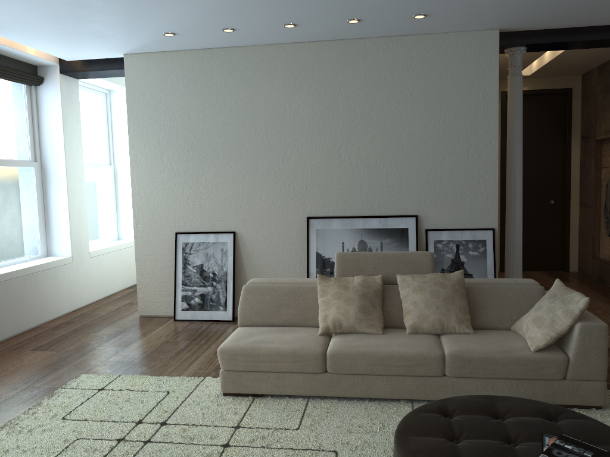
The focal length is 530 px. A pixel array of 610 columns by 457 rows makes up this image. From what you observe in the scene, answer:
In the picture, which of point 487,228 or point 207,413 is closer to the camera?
point 207,413

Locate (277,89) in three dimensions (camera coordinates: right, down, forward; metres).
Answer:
(-0.30, -1.50, 5.69)

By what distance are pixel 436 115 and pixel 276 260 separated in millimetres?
2304

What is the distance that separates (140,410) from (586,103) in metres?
7.37

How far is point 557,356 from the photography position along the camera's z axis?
3383 mm

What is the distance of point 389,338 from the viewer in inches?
149

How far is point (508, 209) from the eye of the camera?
5.87 m

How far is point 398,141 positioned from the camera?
5547mm

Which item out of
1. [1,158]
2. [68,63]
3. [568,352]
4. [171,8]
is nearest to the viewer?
[568,352]

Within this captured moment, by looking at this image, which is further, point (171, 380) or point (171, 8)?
point (171, 8)

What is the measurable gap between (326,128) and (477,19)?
70.2 inches

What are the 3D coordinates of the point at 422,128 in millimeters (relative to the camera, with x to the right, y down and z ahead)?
(1224, -1044, 5496)

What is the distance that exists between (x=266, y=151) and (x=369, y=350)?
287cm

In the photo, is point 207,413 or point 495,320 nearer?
point 207,413

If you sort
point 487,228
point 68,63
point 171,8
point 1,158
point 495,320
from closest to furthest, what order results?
point 495,320
point 171,8
point 487,228
point 1,158
point 68,63

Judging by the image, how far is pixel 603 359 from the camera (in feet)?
10.9

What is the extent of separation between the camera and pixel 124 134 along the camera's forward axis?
321 inches

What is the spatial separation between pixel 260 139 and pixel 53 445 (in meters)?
3.62

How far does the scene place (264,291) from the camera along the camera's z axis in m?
4.28

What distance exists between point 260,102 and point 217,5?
1467 mm

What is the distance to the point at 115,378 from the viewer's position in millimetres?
4154

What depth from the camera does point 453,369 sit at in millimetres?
3473

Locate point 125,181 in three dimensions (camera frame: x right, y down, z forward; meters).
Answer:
(-2.80, -0.73, 8.23)
